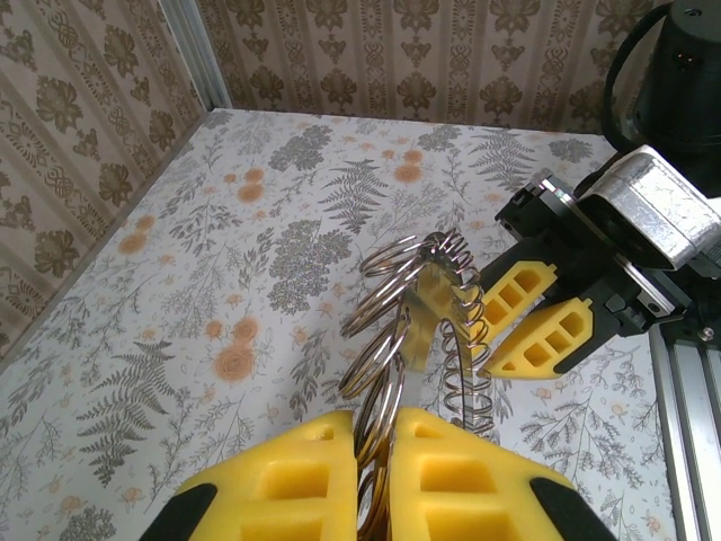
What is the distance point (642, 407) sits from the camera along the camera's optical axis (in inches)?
16.46

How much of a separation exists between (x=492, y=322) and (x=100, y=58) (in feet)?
2.241

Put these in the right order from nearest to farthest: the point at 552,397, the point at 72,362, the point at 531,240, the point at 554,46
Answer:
the point at 531,240, the point at 552,397, the point at 72,362, the point at 554,46

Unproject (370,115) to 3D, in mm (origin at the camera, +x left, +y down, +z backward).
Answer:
(-11, -292, -822)

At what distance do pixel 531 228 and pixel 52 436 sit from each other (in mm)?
511

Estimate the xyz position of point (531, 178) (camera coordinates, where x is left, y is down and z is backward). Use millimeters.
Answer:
(-239, -133, -628)

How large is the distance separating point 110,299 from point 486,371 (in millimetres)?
518

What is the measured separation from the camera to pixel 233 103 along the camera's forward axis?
0.881 metres

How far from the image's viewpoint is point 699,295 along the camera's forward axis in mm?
468

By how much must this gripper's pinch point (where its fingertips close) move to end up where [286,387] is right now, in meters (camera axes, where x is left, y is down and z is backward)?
(0.084, 0.089, -0.373)

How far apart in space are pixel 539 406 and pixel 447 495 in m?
0.414

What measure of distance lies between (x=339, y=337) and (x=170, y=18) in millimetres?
629

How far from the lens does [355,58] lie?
0.739m

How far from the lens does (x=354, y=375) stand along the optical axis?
8.5cm

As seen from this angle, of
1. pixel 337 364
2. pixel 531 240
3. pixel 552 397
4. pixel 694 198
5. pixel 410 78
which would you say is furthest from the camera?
pixel 410 78

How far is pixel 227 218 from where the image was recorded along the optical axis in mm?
638

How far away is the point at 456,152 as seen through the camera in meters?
0.680

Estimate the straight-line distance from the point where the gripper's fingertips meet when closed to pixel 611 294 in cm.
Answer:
17.4

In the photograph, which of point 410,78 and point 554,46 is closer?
point 554,46

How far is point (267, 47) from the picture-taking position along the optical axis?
768 millimetres

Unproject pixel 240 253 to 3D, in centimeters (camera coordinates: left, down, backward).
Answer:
(16.7, -2.4, -59.2)

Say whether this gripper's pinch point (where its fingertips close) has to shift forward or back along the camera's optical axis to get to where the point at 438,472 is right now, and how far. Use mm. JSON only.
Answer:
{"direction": "back", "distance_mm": 22}

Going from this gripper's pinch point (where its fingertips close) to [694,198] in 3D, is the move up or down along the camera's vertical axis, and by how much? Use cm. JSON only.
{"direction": "up", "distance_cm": 6.1}

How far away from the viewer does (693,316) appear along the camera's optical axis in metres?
0.459

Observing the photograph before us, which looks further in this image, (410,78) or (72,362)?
(410,78)

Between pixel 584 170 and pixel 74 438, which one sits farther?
pixel 584 170

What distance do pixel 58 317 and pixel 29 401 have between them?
0.113m
